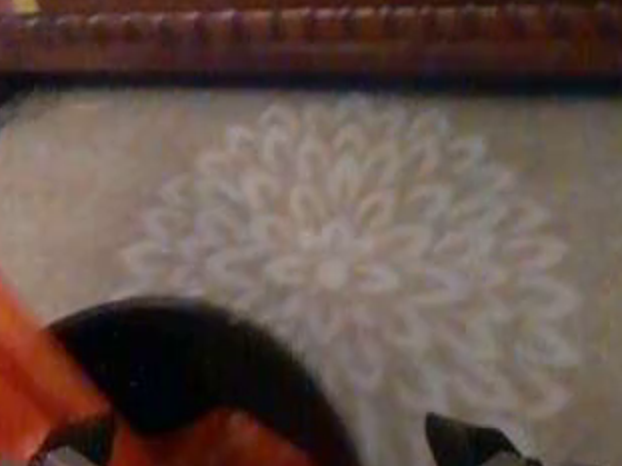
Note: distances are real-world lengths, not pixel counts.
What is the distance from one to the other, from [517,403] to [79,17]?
540 mm

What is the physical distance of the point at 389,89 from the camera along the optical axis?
817mm

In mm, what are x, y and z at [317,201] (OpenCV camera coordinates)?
(4, -27, 719)

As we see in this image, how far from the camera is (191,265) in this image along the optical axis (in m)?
0.679

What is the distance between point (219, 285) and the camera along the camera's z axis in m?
0.659

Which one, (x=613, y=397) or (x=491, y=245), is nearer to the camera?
(x=613, y=397)

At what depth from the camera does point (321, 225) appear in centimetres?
70.1

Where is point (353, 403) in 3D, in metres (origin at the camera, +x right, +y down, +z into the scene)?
(0.034, 0.111, 0.577)

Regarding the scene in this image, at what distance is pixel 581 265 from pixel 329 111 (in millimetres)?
310

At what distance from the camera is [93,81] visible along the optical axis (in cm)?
87.7

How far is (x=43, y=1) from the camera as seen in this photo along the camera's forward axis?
70.8 cm

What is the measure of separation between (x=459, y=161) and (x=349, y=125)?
0.132 m

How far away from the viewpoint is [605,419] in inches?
22.00

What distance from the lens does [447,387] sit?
0.583 m

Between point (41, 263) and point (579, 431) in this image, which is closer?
point (579, 431)

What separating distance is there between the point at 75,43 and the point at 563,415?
0.577 metres

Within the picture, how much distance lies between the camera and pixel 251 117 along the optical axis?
81.0 centimetres

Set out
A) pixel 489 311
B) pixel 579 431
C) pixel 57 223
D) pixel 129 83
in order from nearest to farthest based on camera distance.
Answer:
pixel 579 431 → pixel 489 311 → pixel 57 223 → pixel 129 83

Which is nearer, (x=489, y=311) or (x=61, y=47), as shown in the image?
(x=489, y=311)

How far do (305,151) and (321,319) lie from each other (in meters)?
0.192

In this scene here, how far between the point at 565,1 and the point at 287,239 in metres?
0.318

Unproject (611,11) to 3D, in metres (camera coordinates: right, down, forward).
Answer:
(0.277, -0.156, 0.640)

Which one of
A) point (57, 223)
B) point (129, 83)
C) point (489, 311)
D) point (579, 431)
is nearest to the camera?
point (579, 431)
